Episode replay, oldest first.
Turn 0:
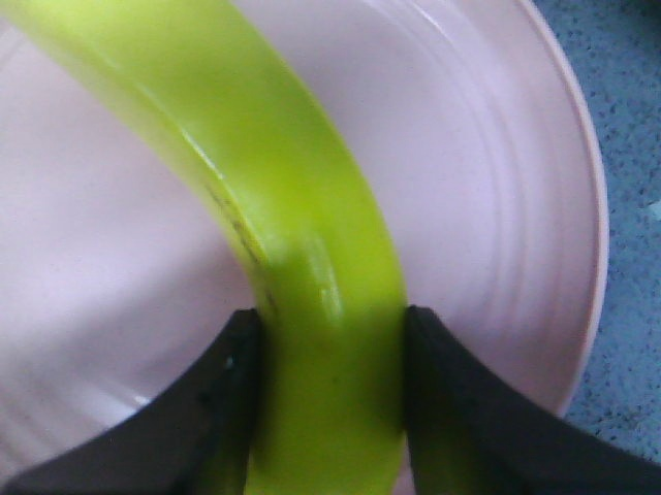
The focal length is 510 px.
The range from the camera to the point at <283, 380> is 0.103 m.
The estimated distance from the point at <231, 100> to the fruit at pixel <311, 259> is 0.033 m.
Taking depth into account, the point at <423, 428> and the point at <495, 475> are 0.037 m apart.
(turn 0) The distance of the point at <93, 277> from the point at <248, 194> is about 0.069 m.
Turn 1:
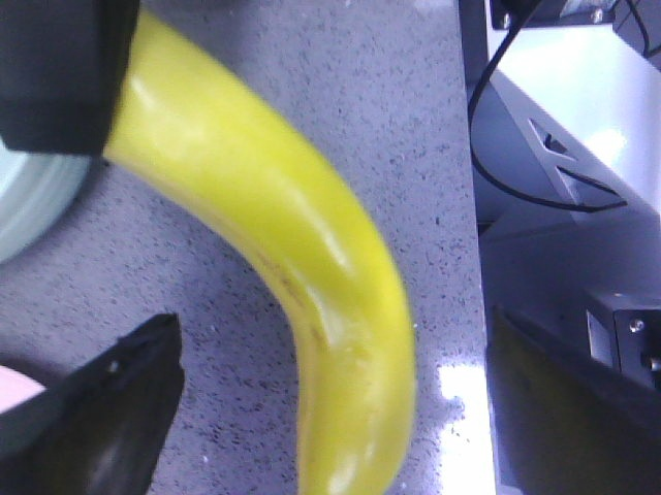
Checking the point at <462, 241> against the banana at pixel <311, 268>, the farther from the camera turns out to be the point at <462, 241>.
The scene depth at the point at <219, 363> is 0.276 m.
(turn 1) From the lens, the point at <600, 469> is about 0.070 m away.
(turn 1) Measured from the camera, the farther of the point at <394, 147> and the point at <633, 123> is the point at <633, 123>.
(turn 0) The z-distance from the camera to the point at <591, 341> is 0.143 m.
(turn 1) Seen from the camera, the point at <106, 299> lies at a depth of 0.289 m.
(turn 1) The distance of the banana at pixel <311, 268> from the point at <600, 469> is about 0.086 m.
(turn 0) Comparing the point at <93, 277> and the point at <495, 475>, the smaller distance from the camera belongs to the point at <495, 475>.
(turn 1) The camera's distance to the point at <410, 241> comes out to 0.286 m.
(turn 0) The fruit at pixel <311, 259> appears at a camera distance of 0.098 m.
